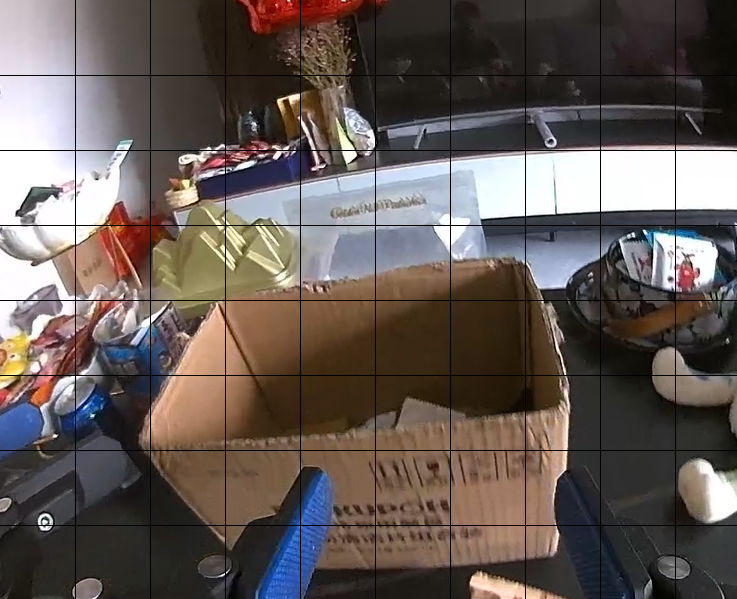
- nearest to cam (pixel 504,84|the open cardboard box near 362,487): the open cardboard box near 362,487
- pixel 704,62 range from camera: 1.1 meters
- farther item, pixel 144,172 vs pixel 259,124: pixel 144,172
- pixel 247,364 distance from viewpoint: 0.4 meters
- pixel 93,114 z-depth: 2.3 meters
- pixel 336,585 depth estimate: 0.3 meters
